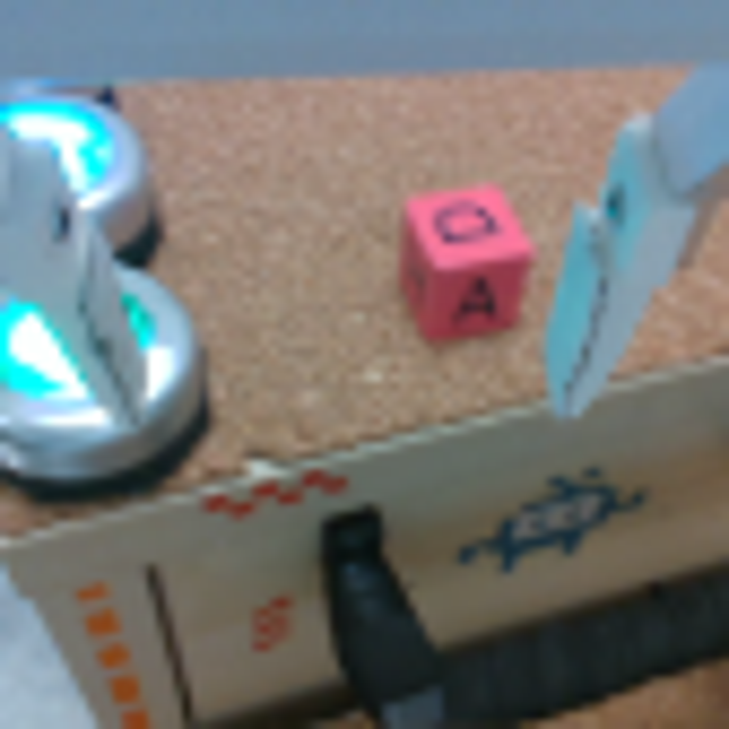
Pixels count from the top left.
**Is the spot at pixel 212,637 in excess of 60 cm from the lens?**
no

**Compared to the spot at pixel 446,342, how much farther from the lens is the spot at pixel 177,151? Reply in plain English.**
Something like 4.9 cm.

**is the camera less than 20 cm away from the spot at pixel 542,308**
no

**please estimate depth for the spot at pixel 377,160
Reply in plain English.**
Somewhere near 36.9 cm.

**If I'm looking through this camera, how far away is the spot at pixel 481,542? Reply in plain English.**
Estimated at 38.7 cm.

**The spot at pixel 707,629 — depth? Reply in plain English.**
Estimated at 34.5 cm.

